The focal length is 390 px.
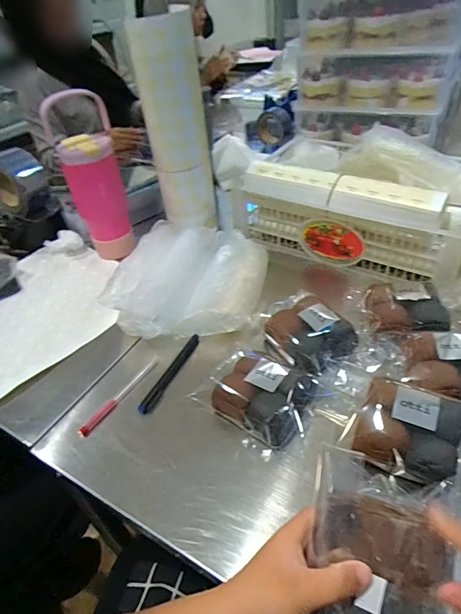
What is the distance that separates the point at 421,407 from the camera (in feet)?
1.316

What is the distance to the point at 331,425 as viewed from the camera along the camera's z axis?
1.540 feet

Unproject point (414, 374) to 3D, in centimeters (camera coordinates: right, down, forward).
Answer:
(22.6, 8.3, 48.5)

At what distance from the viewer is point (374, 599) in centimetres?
27.2

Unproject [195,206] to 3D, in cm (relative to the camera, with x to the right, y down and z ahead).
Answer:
(-6.7, -19.1, 75.1)

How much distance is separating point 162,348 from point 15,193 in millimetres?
504

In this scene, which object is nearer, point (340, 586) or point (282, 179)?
point (340, 586)

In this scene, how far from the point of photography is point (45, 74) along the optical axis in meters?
1.373

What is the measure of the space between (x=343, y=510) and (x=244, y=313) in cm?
31.7

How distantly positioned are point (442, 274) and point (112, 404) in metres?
0.510

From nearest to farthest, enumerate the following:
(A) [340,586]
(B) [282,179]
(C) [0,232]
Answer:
(A) [340,586], (B) [282,179], (C) [0,232]

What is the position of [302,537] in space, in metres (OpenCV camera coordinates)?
(0.057, 0.180, 0.308)

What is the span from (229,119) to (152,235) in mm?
1429

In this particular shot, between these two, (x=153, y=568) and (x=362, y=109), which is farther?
(x=362, y=109)

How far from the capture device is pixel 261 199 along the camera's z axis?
0.710 m

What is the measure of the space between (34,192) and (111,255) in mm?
240

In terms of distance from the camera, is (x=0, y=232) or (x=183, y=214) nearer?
(x=183, y=214)

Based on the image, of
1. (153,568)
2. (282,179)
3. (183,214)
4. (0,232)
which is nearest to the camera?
(153,568)

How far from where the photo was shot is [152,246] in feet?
2.143

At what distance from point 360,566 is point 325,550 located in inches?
1.06

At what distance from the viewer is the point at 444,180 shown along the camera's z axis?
26.53 inches

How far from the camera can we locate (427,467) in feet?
1.260

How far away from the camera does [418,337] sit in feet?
1.610
